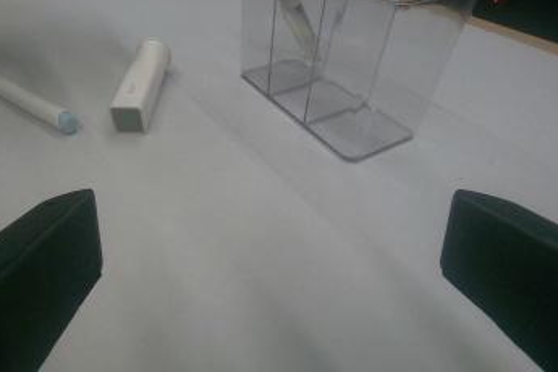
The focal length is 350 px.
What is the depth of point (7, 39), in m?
0.320
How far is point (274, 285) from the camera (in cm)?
14.3
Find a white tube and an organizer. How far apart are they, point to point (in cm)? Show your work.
White tube: at (138, 91), depth ≈ 21.6 cm
Organizer: at (348, 44), depth ≈ 16.9 cm
Offset in the image plane ≈ 11.4 cm
Depth offset = 21.6 − 16.9 = 4.7 cm
Total distance = √(offset in the image plane² + depth offset²) = √(11.4² + 4.7²) = 12.3 cm
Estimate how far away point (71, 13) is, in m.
0.375
